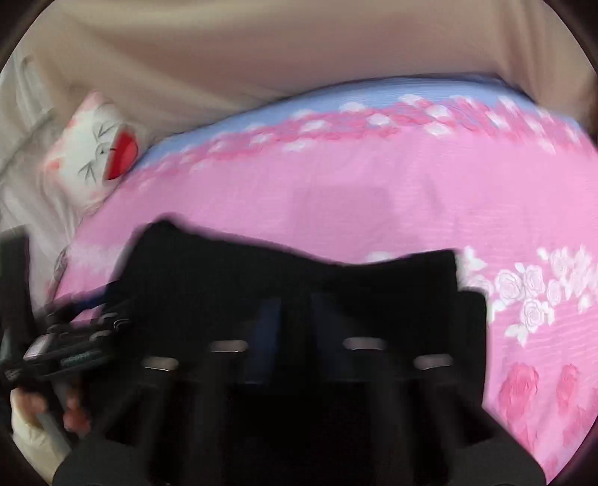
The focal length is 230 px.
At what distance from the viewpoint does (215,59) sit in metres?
0.288

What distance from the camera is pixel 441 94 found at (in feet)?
0.868

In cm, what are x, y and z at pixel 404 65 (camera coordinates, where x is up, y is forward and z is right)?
(29.5, 26.1, 17.5)

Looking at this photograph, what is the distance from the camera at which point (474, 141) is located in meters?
0.195

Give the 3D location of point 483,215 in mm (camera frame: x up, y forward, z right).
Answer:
(23, 143, 153)

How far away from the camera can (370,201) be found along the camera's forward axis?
19.6 cm

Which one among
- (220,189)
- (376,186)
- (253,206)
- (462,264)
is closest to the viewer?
(462,264)

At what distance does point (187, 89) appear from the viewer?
1.254 ft

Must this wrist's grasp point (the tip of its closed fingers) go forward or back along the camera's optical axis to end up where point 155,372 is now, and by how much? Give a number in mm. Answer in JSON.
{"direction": "back", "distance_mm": 75}

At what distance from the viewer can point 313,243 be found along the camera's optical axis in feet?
0.623

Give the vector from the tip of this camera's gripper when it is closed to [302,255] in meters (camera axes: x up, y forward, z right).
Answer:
(0.027, 0.049, 0.003)

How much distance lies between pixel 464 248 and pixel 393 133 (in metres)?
0.184

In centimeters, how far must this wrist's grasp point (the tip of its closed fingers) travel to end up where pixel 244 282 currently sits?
5.4

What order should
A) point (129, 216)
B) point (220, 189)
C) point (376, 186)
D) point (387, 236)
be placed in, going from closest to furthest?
1. point (387, 236)
2. point (376, 186)
3. point (220, 189)
4. point (129, 216)

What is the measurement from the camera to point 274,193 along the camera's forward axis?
0.839 ft

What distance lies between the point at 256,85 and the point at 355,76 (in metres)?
0.187

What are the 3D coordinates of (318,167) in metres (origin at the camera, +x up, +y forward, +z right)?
(0.089, 0.256, 0.023)

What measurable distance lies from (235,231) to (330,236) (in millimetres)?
105

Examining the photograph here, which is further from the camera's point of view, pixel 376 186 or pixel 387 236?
pixel 376 186

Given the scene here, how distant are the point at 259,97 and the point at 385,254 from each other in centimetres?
41.4

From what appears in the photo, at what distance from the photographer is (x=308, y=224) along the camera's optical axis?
20.7 centimetres

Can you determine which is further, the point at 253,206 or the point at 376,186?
the point at 253,206

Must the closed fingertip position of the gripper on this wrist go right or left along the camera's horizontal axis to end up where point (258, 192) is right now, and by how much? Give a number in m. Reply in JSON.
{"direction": "left", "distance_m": 0.049}

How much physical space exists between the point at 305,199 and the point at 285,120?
24.2 cm

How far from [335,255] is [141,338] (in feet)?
0.600

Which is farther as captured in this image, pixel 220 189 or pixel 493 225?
pixel 220 189

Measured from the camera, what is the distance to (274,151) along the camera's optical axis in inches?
12.68
